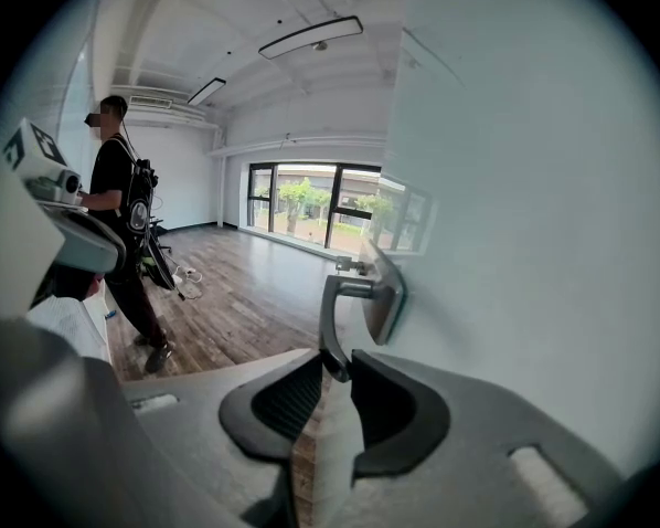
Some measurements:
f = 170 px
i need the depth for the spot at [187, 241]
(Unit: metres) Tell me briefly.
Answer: Depth: 3.09 metres.
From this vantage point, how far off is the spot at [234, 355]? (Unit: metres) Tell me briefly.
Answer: The depth is 1.11 metres.
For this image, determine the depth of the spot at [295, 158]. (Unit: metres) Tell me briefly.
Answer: Estimated at 3.05 metres.
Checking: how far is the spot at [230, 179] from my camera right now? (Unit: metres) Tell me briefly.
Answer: It's 3.94 metres away.
